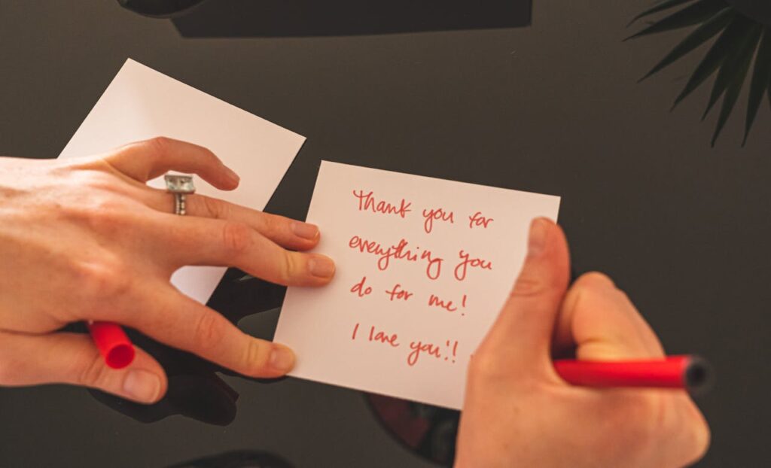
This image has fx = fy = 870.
**How much distance lies between the pen cap @ (111, 344) and the blank white card @ (198, 126), point to point? Use mm. Return JSON.**
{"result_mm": 135}

**How much distance lies between point (302, 207) and the handwritten note @ (406, 279), point to point? Use mm. Return JSON.**
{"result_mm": 65}

**How much distance lies between point (753, 179) and point (622, 57), point to point? Use mm. Return JSON.**
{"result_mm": 87}

**what depth is the handwritten note @ (406, 279) at
Use mm. Return JSON.**
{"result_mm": 406}

**Find the depth of the pen cap @ (111, 344). Use mm. Return JSON.**
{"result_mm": 360}

**Along the viewing direction, how far away is the blank white card @ (198, 126)? Use mm. Return JSON.**
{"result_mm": 448}

**camera distance: point (550, 295) less than point (753, 179)? Return JSON.**
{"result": true}

